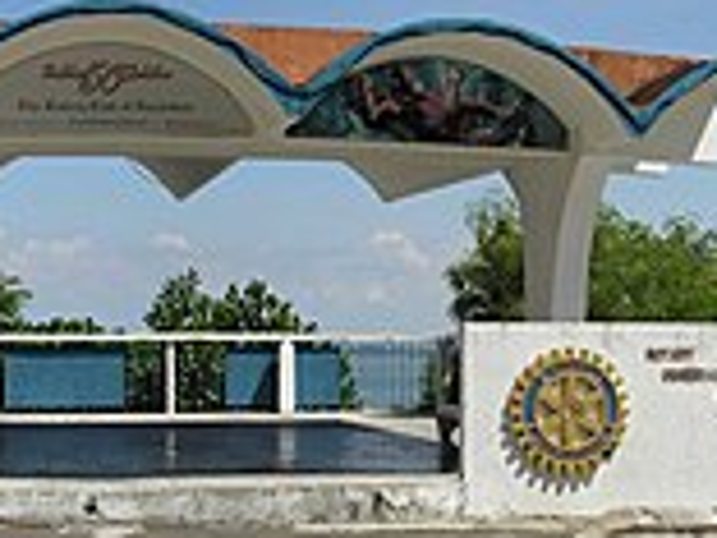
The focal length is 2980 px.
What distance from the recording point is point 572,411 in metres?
15.9

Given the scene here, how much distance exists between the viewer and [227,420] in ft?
72.0

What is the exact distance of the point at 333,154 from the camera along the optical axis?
63.4 feet

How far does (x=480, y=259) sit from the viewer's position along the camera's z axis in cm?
6310

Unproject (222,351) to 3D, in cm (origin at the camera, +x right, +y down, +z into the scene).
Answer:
(-98, 64, 2359)

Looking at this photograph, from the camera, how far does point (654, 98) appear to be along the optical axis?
18761 mm

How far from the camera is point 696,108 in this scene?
19302 mm

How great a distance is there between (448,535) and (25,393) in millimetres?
7469

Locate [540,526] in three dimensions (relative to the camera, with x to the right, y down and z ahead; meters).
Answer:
(0.98, 1.34, 15.51)

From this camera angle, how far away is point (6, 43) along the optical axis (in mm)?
17426

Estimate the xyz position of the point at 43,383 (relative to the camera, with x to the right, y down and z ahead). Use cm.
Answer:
(-220, 83, 2201)

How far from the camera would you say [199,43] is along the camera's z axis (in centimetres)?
1765

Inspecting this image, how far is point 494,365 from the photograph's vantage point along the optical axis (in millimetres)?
15911
